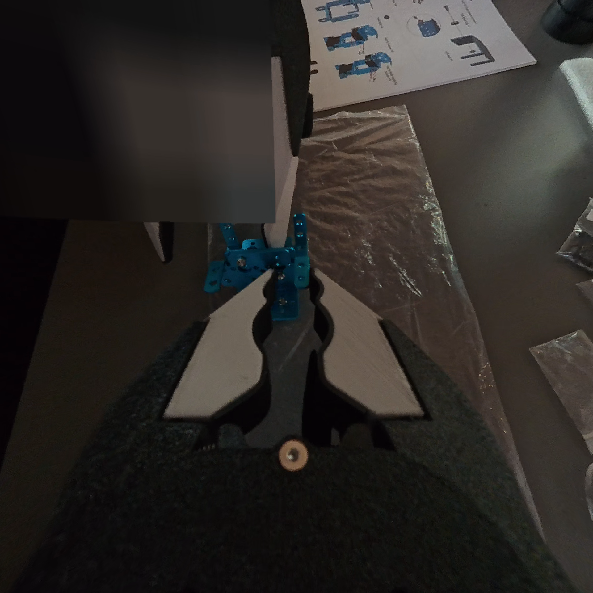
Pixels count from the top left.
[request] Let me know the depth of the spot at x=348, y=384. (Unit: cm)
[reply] 7.0 centimetres
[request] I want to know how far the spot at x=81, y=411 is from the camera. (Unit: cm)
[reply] 15.5 centimetres
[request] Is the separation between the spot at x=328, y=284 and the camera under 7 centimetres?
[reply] no
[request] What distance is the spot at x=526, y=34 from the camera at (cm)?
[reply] 24.1 centimetres
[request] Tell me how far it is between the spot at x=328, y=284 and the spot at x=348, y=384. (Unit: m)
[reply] 0.056 metres
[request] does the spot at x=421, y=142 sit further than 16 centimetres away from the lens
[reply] yes
